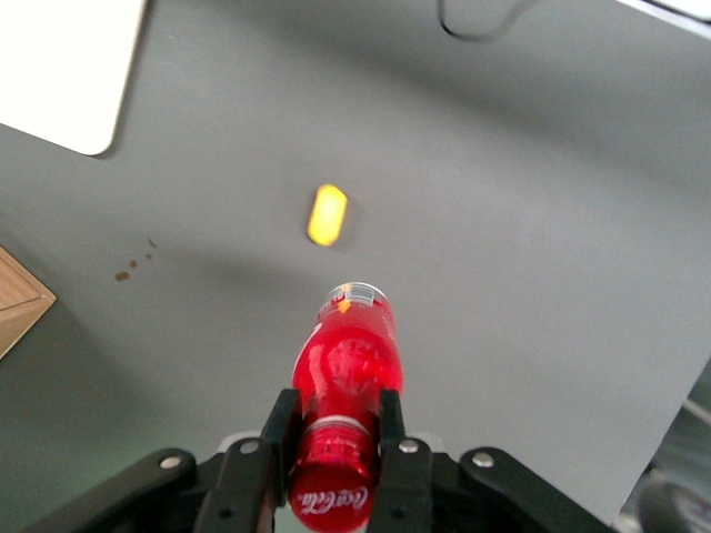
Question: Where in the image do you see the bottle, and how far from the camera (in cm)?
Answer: (344, 383), 14.8 cm

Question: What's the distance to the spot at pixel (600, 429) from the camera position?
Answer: 67.4 cm

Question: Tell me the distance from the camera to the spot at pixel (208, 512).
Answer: 8.0 cm

